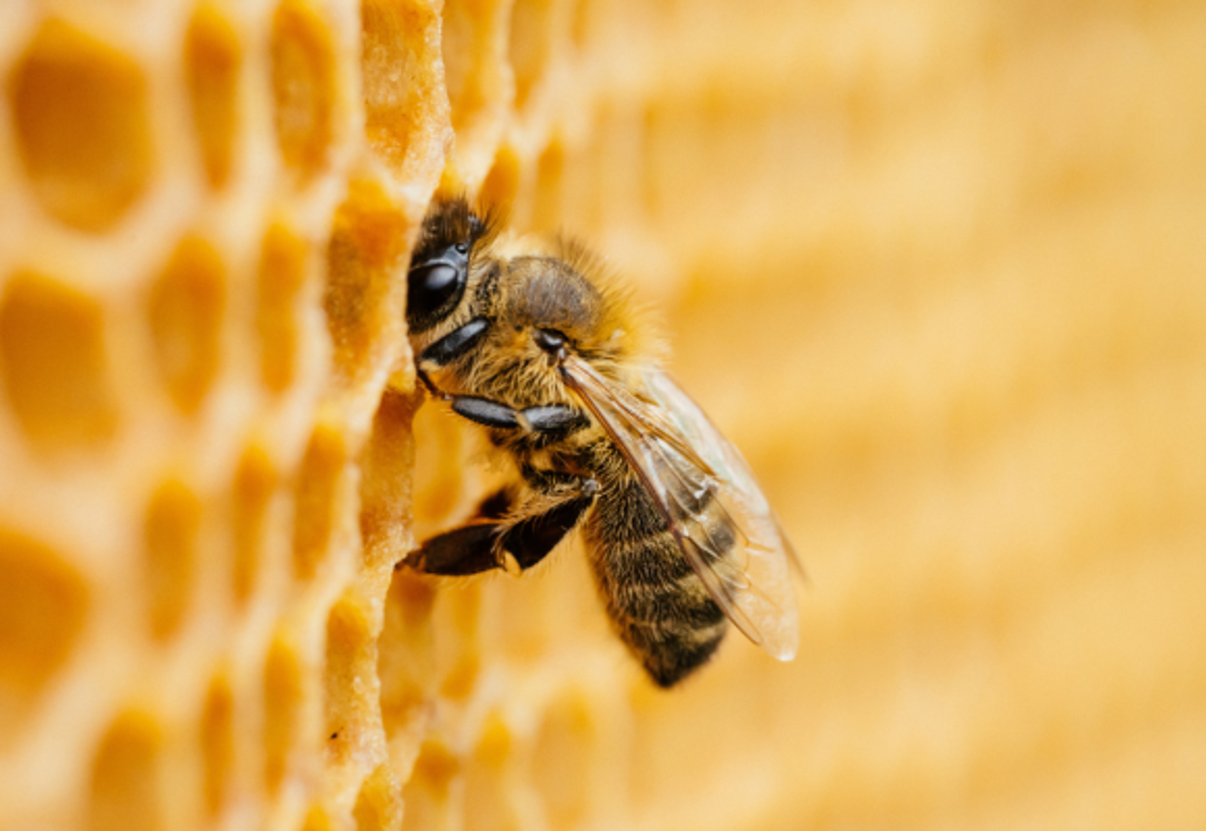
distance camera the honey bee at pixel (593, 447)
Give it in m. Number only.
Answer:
0.047
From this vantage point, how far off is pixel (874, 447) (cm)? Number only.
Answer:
6.3
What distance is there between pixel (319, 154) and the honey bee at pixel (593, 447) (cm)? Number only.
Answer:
1.1
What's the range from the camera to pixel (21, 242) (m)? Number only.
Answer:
0.035
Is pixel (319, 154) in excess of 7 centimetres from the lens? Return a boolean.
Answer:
false
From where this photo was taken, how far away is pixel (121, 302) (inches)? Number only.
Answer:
1.4
